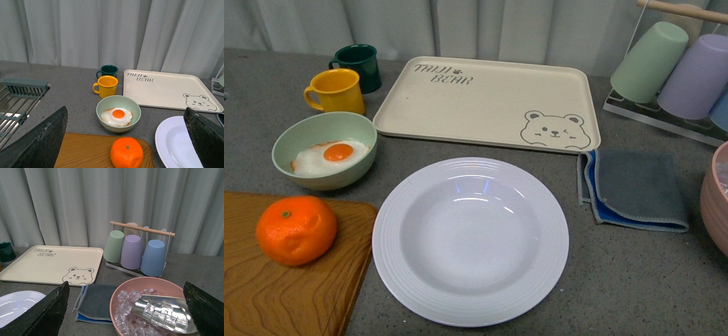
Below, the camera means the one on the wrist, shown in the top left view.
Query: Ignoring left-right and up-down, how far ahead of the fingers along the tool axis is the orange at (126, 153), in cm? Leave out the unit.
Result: 10.7
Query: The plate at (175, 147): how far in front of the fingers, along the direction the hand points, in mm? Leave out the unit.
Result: 168
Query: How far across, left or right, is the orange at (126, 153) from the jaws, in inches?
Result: right 0.9
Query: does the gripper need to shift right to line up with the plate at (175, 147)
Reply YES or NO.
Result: YES
